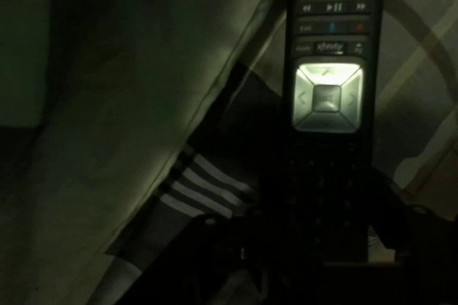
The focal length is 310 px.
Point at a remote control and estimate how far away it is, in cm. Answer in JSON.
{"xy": [328, 102], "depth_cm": 13.7}
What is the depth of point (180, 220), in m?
0.198
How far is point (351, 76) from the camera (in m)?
0.134
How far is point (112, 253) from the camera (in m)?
0.201
